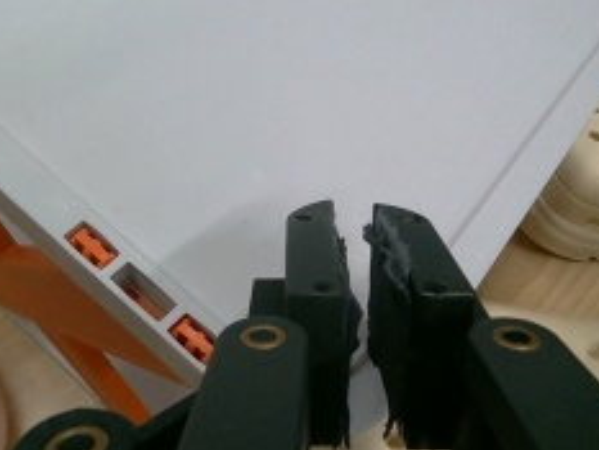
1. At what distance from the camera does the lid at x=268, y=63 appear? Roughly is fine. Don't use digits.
thirteen centimetres
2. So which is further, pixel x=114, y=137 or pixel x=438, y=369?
pixel x=114, y=137
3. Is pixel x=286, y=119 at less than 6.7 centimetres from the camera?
no
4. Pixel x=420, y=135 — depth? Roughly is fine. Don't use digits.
thirteen centimetres
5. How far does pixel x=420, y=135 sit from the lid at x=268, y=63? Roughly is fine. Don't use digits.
four centimetres
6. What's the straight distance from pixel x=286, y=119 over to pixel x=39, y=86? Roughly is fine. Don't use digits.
five centimetres
